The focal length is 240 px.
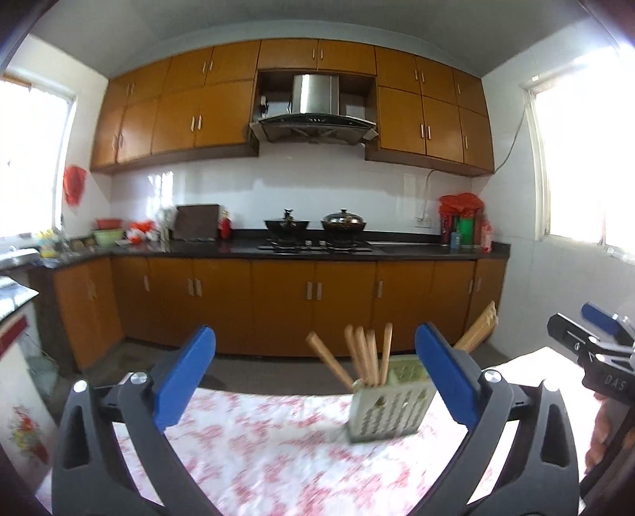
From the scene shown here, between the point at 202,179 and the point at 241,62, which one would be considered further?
the point at 202,179

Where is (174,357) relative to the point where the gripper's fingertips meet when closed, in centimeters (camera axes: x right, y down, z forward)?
(-5.6, 0.4, -5.2)

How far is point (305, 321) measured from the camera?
1.499m

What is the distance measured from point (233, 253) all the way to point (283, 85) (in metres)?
1.435

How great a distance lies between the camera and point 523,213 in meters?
1.328

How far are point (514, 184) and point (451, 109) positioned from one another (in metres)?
0.802

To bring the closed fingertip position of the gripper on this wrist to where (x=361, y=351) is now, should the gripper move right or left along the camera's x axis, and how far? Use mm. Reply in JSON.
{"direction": "right", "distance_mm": 47}

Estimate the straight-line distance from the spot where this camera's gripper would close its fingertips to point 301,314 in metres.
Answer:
1.396

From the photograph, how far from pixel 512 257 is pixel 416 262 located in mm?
915

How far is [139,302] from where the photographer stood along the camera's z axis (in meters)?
1.412

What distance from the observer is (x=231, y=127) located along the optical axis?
1.447m

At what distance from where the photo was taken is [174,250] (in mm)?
1433

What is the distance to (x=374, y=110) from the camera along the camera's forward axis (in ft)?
5.118

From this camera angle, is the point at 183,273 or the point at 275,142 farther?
the point at 275,142

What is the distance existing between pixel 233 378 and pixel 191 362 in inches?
59.43

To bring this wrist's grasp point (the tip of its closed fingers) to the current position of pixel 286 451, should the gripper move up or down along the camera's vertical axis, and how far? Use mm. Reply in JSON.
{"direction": "down", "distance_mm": 272}

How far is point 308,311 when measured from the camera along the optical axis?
4.882 feet

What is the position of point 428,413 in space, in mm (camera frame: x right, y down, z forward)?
(220, 304, 373)

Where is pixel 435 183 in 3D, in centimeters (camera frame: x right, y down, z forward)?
(109.3, -69.0, 197.6)

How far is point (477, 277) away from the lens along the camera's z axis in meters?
1.520

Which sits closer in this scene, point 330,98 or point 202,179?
point 330,98

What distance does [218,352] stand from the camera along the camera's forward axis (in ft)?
4.960

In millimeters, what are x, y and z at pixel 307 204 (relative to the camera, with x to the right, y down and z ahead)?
(-70, -445, 1944)

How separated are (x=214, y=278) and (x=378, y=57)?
2.056 m

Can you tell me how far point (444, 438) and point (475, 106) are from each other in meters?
2.379
